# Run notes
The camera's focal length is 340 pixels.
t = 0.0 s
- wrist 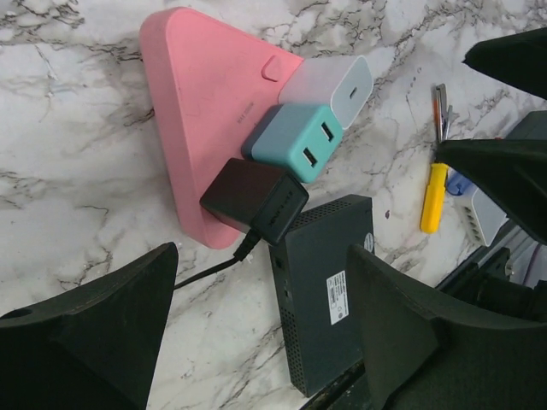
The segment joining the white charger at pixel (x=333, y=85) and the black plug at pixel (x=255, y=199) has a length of 8 cm.
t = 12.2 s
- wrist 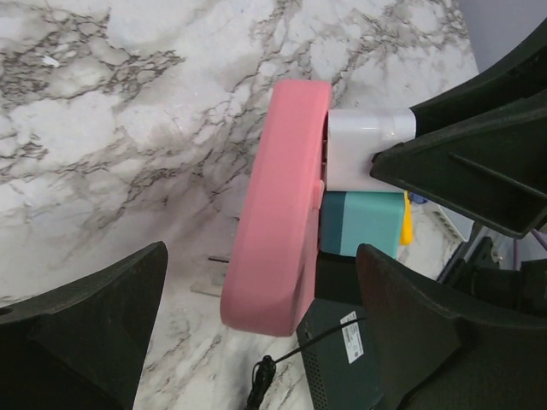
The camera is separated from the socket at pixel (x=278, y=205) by 15 cm.
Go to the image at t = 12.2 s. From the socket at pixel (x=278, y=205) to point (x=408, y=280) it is 7 cm.
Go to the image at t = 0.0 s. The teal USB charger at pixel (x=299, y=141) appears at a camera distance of 17 cm.
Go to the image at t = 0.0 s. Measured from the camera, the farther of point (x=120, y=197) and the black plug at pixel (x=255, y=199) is point (x=120, y=197).
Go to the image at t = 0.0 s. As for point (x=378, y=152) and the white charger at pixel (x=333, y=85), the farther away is point (x=378, y=152).
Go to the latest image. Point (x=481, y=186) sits 16 cm from the camera.
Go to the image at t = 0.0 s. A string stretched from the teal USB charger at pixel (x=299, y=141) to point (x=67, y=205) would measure 13 cm.
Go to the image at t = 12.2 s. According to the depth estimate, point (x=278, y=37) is 32 cm from the camera.
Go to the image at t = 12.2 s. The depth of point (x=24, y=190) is 20 cm.
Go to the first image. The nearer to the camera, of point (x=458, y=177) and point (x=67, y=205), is point (x=67, y=205).
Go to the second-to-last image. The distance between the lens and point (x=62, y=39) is 17 cm.
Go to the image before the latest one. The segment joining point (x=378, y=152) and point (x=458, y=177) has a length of 16 cm.
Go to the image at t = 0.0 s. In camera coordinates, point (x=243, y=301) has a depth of 27 cm.
